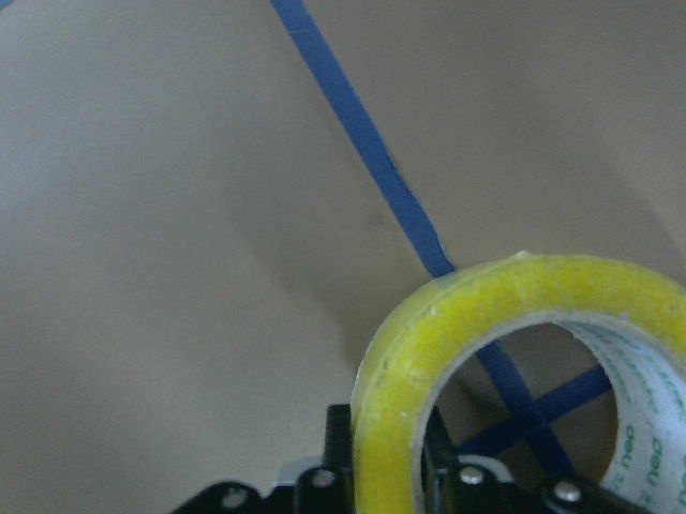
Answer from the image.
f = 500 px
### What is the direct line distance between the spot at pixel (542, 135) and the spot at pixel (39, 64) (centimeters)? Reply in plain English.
The Euclidean distance from the spot at pixel (542, 135) to the spot at pixel (39, 64) measures 19.0 cm.

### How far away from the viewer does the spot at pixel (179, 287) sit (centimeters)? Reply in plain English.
From the lens, the spot at pixel (179, 287) is about 19.0 cm away.

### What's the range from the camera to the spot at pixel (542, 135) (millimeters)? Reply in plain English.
The distance between the lens and the spot at pixel (542, 135) is 177 mm.

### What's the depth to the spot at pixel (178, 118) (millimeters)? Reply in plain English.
In this image, the depth of the spot at pixel (178, 118) is roughly 186 mm.

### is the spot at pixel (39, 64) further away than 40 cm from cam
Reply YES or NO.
NO

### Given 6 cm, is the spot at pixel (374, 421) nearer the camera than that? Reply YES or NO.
NO

